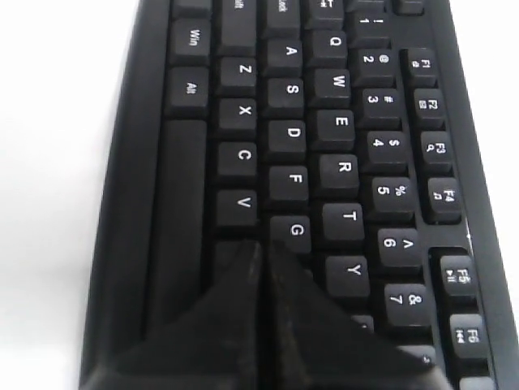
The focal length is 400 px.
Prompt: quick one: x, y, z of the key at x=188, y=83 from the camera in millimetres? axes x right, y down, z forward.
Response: (-28, -38, 160)

